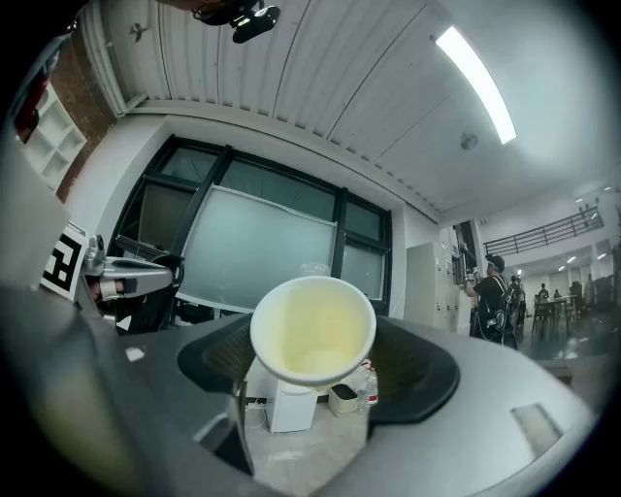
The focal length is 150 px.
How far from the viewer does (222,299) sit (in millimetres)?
1258

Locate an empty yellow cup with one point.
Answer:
(312, 330)

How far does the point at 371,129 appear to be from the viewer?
1358mm

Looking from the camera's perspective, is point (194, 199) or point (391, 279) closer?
point (194, 199)

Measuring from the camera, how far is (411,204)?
2.130 m

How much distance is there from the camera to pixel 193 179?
1.418m

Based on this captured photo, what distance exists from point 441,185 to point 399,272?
1559mm

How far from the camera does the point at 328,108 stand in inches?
48.23

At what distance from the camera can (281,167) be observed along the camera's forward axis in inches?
70.27

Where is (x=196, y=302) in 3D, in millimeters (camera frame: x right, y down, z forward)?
(-1134, 575, 1147)

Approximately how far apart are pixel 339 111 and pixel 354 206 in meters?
1.346

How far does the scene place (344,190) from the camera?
6.559ft

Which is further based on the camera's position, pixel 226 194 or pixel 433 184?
pixel 433 184

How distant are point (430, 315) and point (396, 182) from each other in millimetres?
1898

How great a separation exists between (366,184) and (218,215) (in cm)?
189.4

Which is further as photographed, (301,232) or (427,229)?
(427,229)

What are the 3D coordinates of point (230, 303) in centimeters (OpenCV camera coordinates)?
(-81.7, 59.4, 127.9)

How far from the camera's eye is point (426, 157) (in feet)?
4.780
